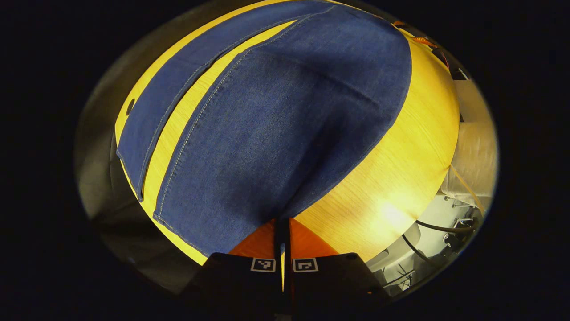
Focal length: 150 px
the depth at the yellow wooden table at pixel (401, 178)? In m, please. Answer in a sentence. Looking through the camera, the yellow wooden table at pixel (401, 178) is about 0.120 m away.
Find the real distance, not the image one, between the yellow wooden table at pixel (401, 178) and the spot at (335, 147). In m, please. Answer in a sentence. The distance separating the yellow wooden table at pixel (401, 178) and the spot at (335, 147) is roughly 0.093 m.
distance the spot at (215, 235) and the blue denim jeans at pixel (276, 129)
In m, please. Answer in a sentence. The spot at (215, 235) and the blue denim jeans at pixel (276, 129) sit about 0.157 m from each other.
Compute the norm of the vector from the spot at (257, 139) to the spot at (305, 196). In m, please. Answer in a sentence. The spot at (305, 196) lies at a distance from the spot at (257, 139) of about 0.074 m.
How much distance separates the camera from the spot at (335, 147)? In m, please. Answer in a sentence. The distance from the camera to the spot at (335, 147) is 0.119 m.
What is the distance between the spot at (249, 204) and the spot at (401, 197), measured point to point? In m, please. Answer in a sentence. The straight-line distance between the spot at (249, 204) and the spot at (401, 197) is 0.171 m.
